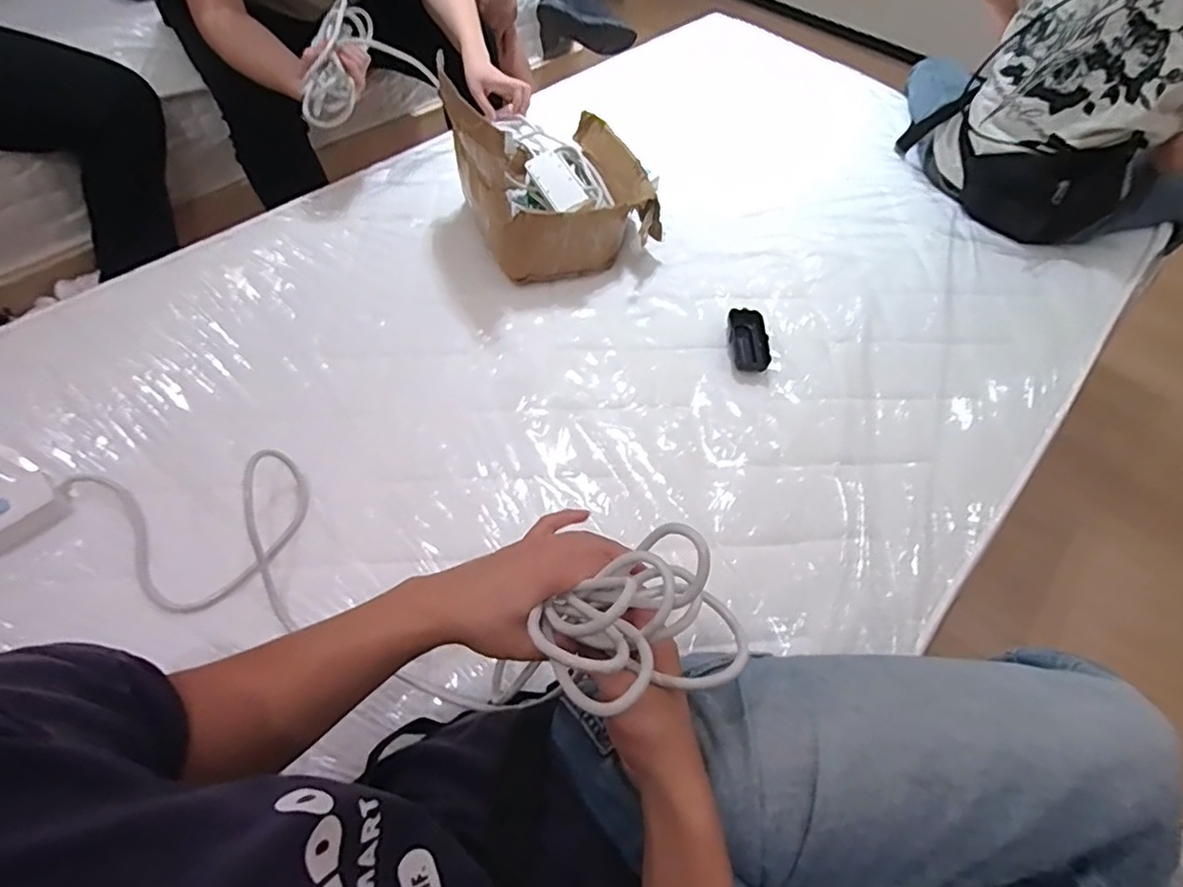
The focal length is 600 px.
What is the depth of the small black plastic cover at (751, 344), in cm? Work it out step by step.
Opposite edges: (744, 308), (752, 372)
True size ≈ 9.4 cm
Apparent size = √((752 - 744)² + (372 - 308)²) = 64 px
Distance = focal length × true size / apparent size = 600 × 9.4 / 64 = 88.1 cm
